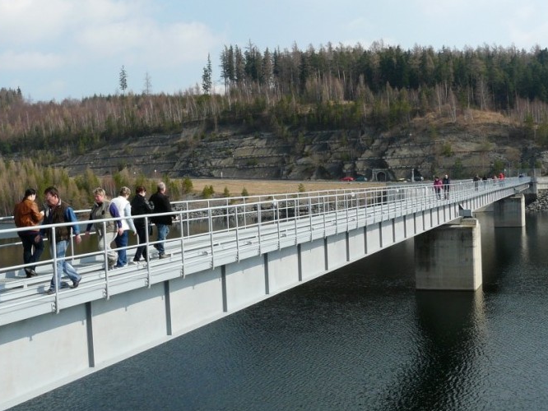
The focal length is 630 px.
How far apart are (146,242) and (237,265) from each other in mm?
3925

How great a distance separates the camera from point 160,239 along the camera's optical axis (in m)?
15.7

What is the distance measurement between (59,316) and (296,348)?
63.8ft

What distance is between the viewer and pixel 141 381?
82.5ft

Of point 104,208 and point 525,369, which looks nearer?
point 104,208

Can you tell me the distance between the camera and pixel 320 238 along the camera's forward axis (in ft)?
70.3

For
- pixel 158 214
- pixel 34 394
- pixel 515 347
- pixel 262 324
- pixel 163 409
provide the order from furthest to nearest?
pixel 262 324 → pixel 515 347 → pixel 163 409 → pixel 158 214 → pixel 34 394

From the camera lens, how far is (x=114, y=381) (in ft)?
83.0

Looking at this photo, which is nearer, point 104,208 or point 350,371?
point 104,208

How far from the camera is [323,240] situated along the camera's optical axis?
21.8 m

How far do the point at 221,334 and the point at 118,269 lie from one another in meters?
19.8

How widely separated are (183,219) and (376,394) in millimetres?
11111

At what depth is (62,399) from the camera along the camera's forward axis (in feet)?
78.8

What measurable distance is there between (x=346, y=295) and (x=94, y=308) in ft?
98.1

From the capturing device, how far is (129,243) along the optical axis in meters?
18.5

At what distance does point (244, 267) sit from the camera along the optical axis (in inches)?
659

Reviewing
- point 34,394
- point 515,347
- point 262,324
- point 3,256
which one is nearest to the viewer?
point 34,394

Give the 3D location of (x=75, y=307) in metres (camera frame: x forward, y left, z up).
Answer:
(11.12, 3.51, -1.80)

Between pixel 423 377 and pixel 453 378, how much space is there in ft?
3.84

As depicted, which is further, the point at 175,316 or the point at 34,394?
the point at 175,316

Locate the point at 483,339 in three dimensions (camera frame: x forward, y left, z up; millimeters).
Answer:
(29470, -9758, -6242)

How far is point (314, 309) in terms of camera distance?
120 feet

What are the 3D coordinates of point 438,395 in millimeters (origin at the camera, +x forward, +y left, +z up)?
(23479, -6095, -7083)
